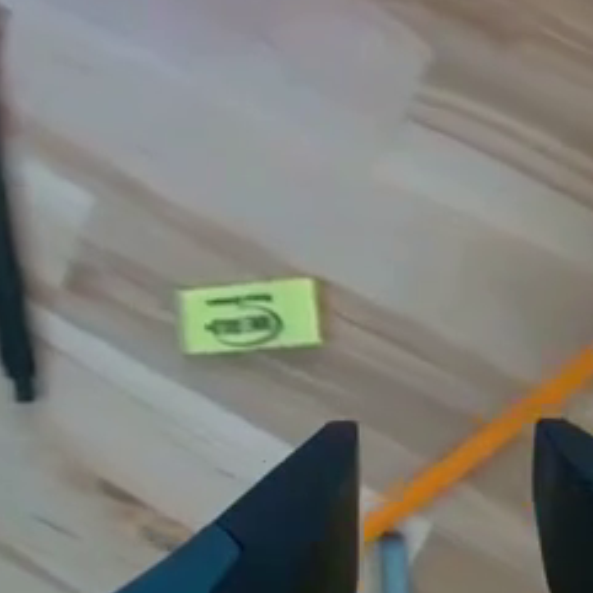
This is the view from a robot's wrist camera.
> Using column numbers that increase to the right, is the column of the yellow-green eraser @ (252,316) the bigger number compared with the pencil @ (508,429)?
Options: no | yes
no
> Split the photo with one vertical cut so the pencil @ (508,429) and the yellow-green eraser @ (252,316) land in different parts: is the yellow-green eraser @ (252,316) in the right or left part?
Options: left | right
left
